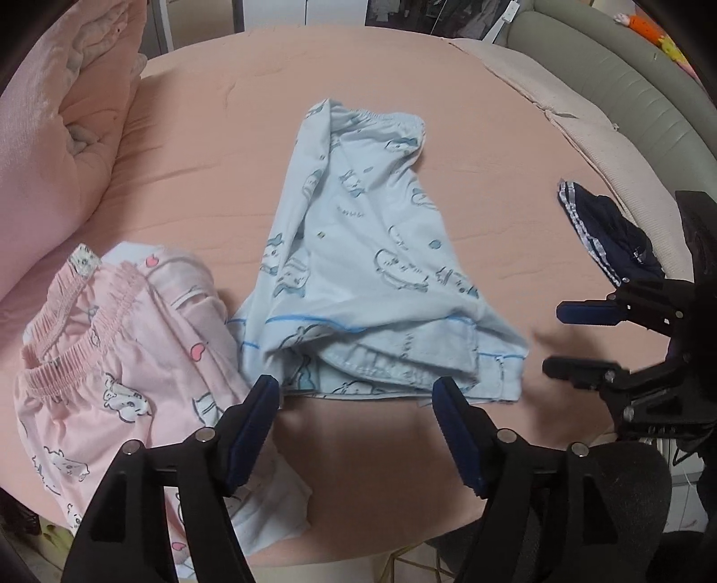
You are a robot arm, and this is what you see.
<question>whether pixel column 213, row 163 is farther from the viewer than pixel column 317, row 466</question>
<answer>Yes</answer>
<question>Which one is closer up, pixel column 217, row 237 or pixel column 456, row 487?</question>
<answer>Pixel column 456, row 487</answer>
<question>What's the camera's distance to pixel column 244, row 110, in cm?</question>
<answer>Roughly 29.5 cm</answer>
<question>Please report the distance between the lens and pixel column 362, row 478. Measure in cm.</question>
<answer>Roughly 17.6 cm</answer>
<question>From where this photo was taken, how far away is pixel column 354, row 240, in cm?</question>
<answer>Roughly 21.3 cm</answer>
